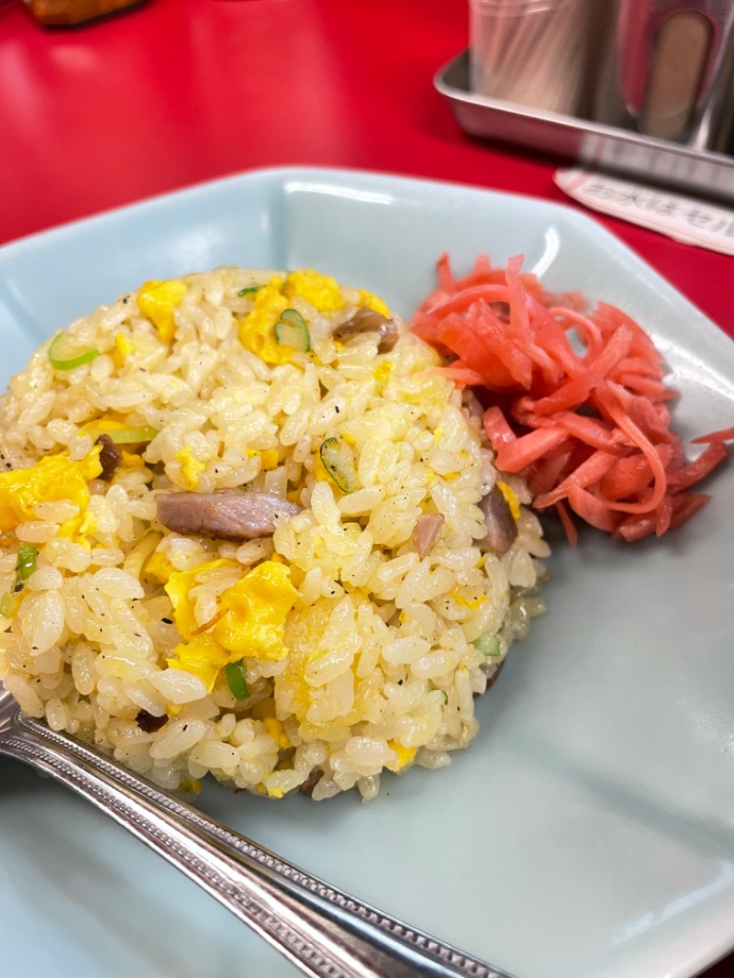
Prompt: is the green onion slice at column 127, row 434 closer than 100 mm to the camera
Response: No

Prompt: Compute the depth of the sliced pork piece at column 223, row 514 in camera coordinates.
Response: 189 mm

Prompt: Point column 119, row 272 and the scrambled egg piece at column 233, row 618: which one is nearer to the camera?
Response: The scrambled egg piece at column 233, row 618

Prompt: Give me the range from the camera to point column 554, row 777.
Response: 184 mm

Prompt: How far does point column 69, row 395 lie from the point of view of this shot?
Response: 216 mm

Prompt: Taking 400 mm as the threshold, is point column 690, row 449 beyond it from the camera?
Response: No

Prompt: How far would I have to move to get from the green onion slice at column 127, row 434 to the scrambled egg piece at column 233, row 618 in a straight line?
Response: 53 mm

